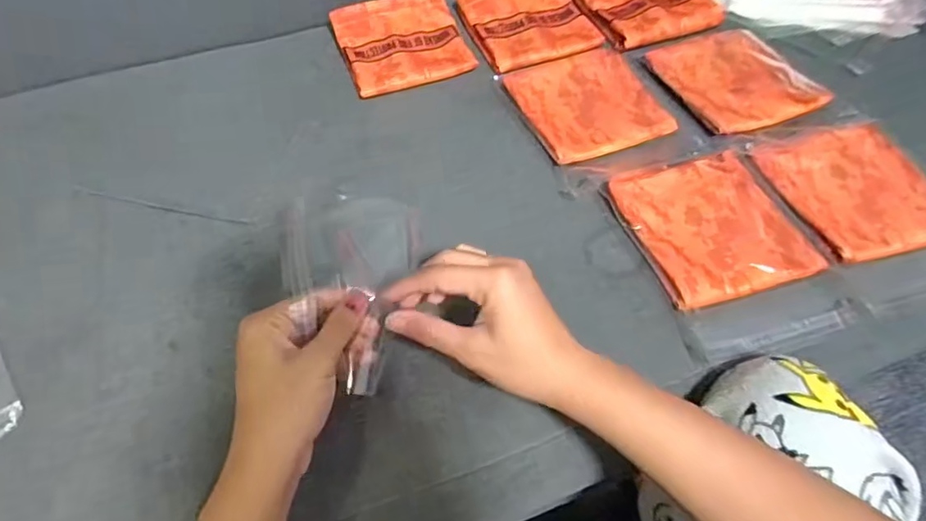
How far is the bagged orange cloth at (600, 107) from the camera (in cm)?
52.2
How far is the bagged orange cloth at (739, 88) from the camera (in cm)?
53.6
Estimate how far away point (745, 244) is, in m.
0.41
